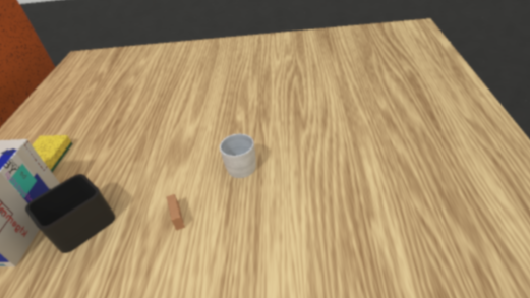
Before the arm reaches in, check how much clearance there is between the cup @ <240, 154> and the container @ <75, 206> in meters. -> 0.192 m
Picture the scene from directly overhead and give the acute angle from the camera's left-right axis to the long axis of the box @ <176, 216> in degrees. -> 70 degrees
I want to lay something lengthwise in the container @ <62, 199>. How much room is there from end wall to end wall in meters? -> 0.083 m
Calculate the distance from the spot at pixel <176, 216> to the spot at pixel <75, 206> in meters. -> 0.190 m
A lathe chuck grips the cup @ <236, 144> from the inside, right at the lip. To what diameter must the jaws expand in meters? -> 0.053 m
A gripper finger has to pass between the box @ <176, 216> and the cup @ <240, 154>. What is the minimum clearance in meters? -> 0.097 m
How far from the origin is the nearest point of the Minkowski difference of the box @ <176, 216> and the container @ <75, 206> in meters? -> 0.090 m
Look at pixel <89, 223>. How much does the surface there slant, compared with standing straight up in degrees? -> 0 degrees
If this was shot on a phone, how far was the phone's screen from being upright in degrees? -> 40 degrees
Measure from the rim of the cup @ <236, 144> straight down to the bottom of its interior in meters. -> 0.052 m
